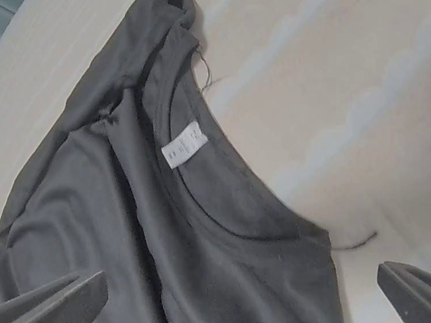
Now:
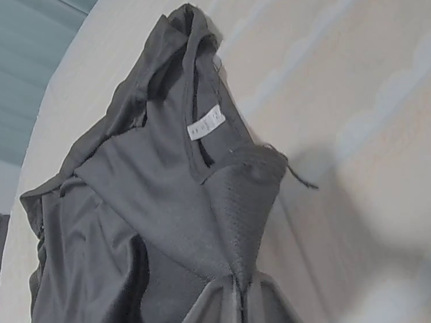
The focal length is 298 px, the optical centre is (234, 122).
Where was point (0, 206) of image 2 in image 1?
out of view
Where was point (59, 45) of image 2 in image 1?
out of view
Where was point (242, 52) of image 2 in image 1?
[305, 60]
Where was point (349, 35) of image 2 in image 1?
out of view
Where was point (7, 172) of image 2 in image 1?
out of view
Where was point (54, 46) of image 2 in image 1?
out of view
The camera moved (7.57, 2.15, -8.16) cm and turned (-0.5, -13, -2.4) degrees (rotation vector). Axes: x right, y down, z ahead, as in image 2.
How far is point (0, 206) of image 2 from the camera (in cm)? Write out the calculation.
Same point in image 1: out of view, so can't triangulate
Depth ≈ 202.3 cm
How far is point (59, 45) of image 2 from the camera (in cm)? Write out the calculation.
Same point in image 1: out of view, so can't triangulate
Depth ≈ 166.7 cm
